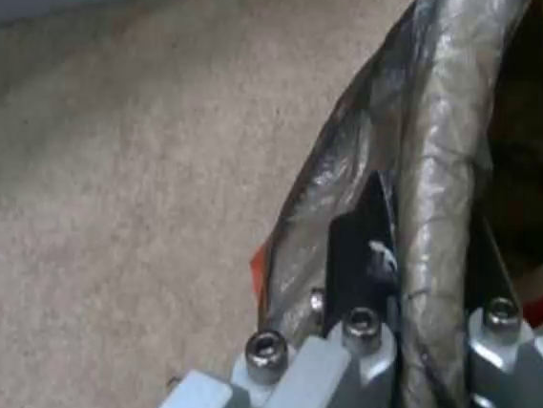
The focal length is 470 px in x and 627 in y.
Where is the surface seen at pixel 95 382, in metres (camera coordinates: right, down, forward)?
(-0.146, 0.113, 0.415)

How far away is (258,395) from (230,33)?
0.42m

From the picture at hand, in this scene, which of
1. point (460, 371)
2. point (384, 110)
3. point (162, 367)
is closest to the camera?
point (460, 371)

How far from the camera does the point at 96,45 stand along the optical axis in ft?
1.59

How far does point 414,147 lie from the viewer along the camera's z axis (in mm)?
98

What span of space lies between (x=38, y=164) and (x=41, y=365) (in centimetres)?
13.8

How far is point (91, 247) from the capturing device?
0.44 m

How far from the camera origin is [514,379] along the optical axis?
84 mm

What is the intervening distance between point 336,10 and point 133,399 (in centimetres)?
33.2

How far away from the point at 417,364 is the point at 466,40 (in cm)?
5.4

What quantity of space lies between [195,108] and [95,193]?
0.11 metres

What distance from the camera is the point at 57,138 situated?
18.45 inches

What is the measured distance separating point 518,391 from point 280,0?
437mm

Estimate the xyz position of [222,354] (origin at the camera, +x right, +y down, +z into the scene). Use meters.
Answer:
(-0.041, 0.097, 0.411)

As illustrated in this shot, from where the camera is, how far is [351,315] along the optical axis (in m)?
0.10

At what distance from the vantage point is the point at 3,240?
0.45 metres

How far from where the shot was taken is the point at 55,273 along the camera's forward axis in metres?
0.44

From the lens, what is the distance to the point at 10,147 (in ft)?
1.54

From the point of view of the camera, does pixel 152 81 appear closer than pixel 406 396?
No

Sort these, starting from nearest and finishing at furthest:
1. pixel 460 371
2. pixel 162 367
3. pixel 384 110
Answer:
pixel 460 371, pixel 384 110, pixel 162 367

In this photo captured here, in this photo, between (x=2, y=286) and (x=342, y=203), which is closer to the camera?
(x=342, y=203)

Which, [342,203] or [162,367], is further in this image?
[162,367]

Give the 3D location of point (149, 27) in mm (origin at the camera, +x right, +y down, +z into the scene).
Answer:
(-119, -131, 484)
